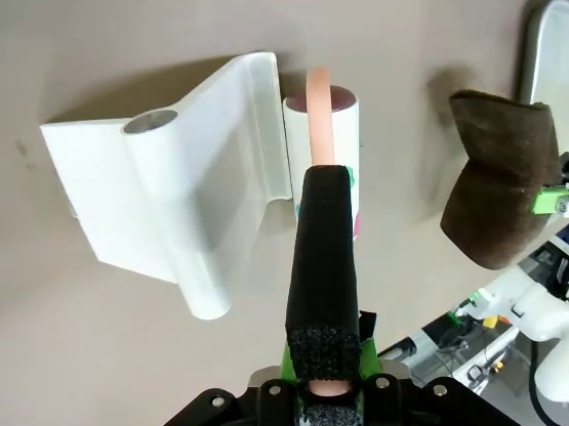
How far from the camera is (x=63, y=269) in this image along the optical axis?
0.743 feet

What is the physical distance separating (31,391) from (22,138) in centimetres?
24.5

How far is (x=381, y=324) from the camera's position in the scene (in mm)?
456

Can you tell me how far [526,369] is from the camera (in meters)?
2.543

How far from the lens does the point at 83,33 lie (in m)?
0.163

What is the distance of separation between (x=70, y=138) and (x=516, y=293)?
0.853 meters

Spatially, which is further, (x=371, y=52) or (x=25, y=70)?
(x=371, y=52)

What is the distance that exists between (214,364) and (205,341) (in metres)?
0.041

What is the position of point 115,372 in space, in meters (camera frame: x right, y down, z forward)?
(-0.157, 0.145, 0.297)

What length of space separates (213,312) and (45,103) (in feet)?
0.489

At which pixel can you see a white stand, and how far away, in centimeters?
(173, 219), 14.8 centimeters

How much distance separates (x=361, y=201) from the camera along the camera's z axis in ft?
1.041

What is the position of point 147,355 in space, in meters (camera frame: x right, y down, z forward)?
(-0.125, 0.128, 0.304)

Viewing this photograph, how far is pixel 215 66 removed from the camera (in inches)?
8.12

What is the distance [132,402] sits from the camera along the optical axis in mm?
331

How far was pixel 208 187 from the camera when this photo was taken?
0.159 m

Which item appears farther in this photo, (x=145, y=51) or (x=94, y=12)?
(x=145, y=51)

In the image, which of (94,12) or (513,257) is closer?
(94,12)
